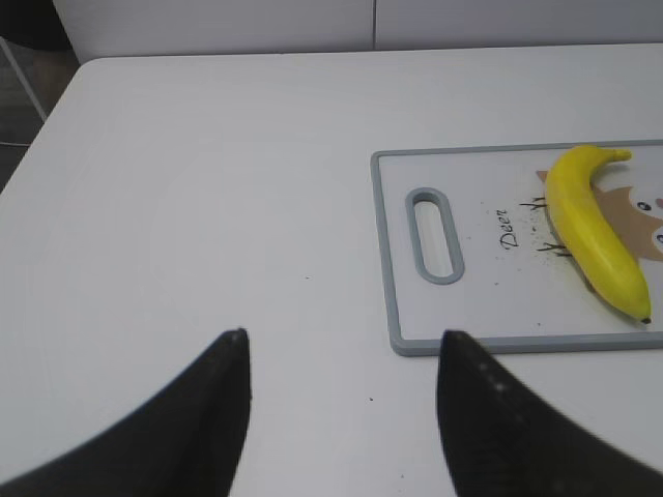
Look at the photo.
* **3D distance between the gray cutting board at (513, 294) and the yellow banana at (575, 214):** 8.5 cm
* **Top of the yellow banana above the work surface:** 3.9 cm
